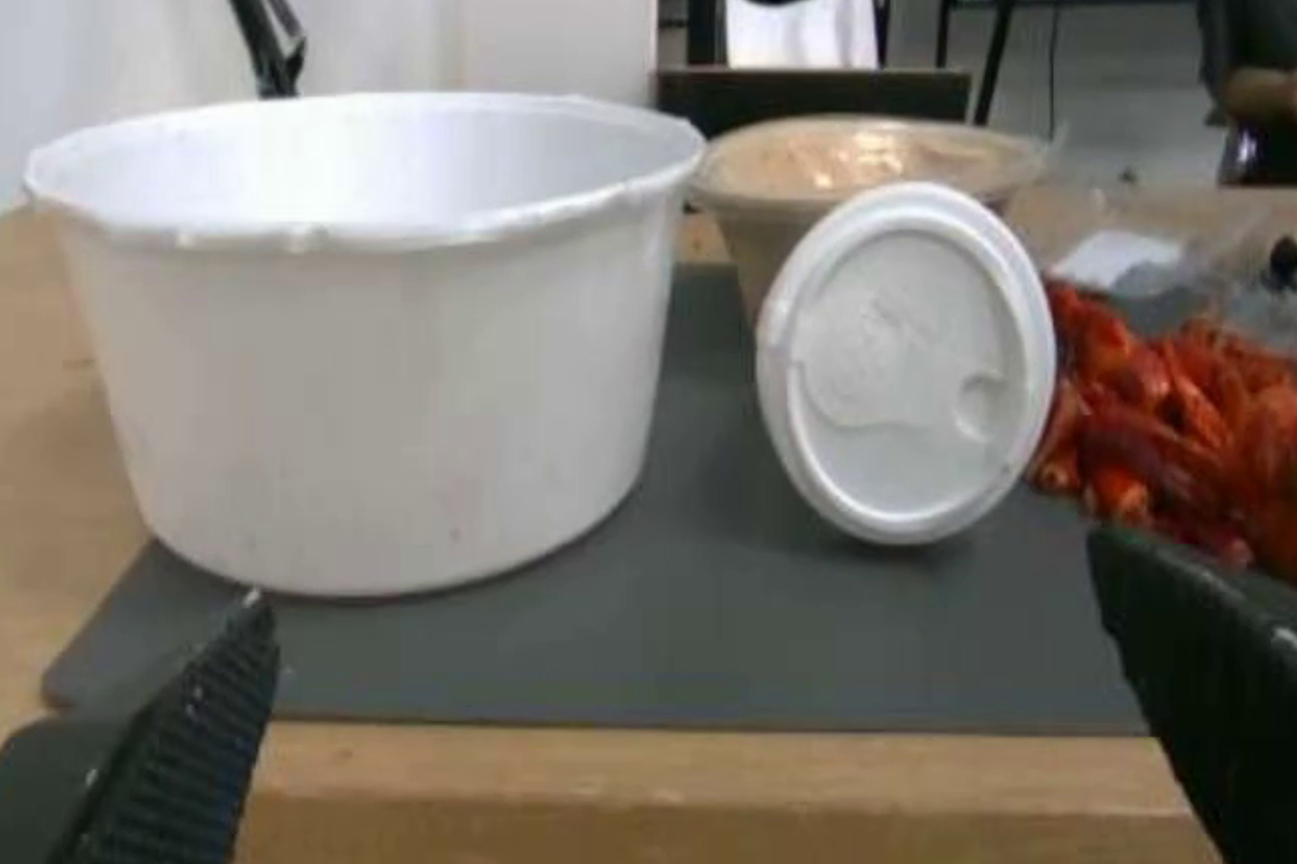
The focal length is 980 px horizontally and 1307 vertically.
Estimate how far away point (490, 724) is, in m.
0.267
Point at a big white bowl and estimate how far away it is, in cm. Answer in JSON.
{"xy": [373, 339], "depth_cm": 27.2}
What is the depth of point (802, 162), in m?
0.550
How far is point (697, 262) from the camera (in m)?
0.616
